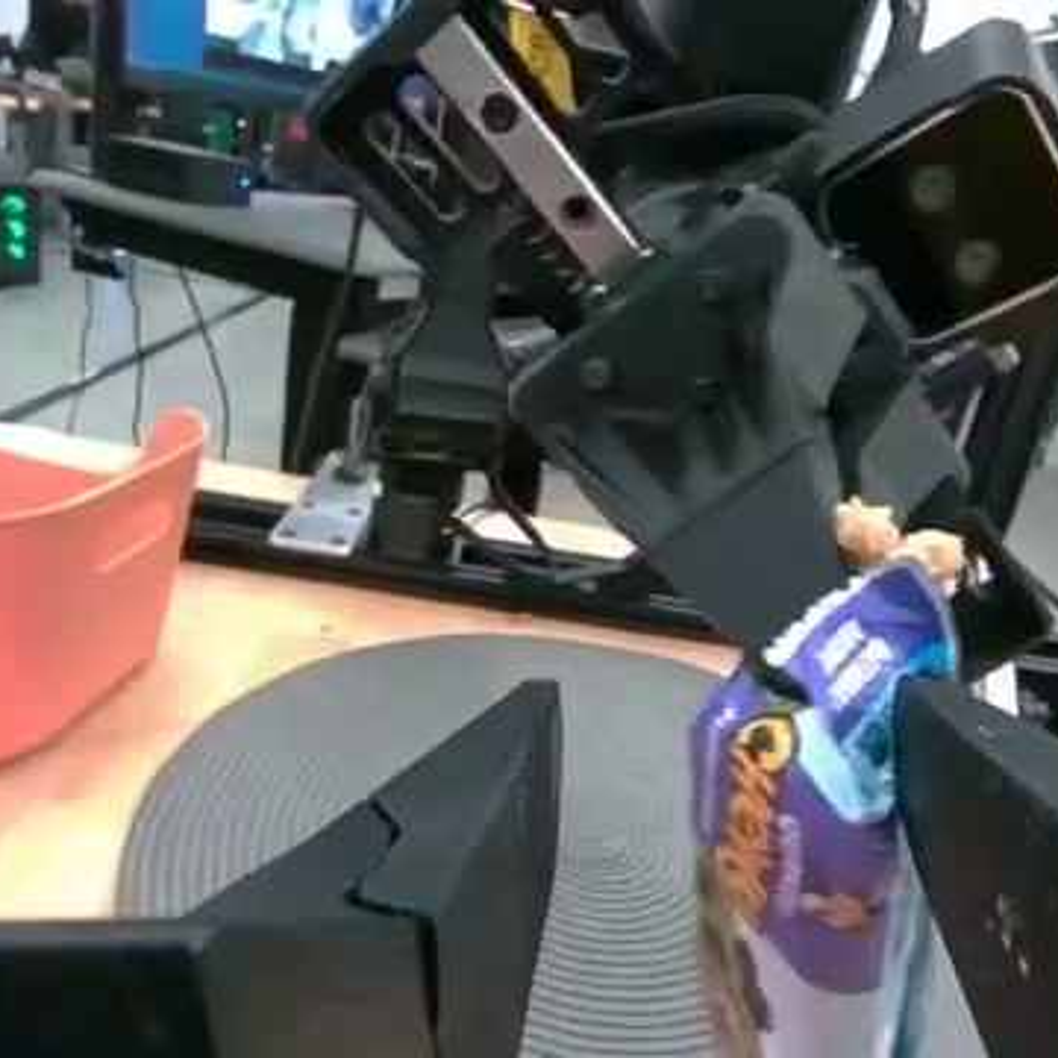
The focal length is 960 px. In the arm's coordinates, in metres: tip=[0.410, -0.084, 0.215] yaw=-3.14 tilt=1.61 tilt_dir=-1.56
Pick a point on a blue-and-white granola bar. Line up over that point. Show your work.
Blue-and-white granola bar: pixel (812, 792)
Going straight down, the gripper lands: below the picture
Error right in the picture ≈ 0.014 m
Error up in the picture ≈ 0.001 m
Picture right, in the arm's axes = (cos(yaw), sin(yaw)) = (cos(-3.14), sin(-3.14)) = (-1.000, -0.002)
Picture up, in the arm's axes = (-sin(yaw), cos(yaw)) = (0.002, -1.000)
Move = error right × picture right + error up × picture up = 0.014 × (-1.000, -0.002) + 0.001 × (0.002, -1.000) = (-0.014, -0.001) m
New position = tip + move = (0.410, -0.084) + (-0.014, -0.001) = (0.396, -0.085) m
Length of the move = √((-0.014)² + (-0.001)²) = 0.014 m
Already lined up (within 0.02 m)? 0.014 < 0.02, so yes
